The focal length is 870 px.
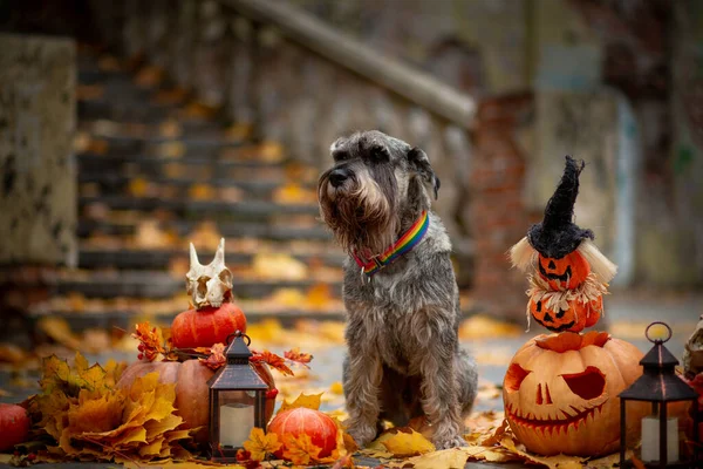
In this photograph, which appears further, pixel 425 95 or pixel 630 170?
pixel 630 170

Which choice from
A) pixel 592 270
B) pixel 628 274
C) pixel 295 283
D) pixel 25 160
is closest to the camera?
pixel 592 270

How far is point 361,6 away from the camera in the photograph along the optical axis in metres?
15.2

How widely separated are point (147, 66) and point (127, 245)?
3.75 m

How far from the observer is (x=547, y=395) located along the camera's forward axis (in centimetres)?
350

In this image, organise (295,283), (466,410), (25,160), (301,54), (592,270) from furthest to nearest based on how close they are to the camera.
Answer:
(301,54)
(295,283)
(25,160)
(466,410)
(592,270)

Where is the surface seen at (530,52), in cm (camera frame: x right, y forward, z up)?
(174, 842, 177)

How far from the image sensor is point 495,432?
4078 mm

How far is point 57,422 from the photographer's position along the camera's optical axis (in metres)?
3.55

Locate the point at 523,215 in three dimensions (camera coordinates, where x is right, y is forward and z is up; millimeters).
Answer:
(1615, 8156, 182)

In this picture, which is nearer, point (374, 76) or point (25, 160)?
point (25, 160)

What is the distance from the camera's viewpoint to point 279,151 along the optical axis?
10062 millimetres

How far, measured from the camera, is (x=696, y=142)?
50.4 feet

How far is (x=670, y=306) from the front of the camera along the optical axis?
39.9 feet

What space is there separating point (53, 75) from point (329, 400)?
3597 millimetres

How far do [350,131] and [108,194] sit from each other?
556 centimetres

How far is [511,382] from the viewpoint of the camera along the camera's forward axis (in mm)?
3715

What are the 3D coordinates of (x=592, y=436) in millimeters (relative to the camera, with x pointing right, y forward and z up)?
(957, 3447, -804)

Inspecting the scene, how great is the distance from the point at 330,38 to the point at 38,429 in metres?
6.88

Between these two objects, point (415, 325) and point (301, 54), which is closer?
point (415, 325)

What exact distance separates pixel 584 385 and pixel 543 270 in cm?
52

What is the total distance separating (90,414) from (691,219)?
547 inches

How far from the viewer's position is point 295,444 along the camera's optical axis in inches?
136
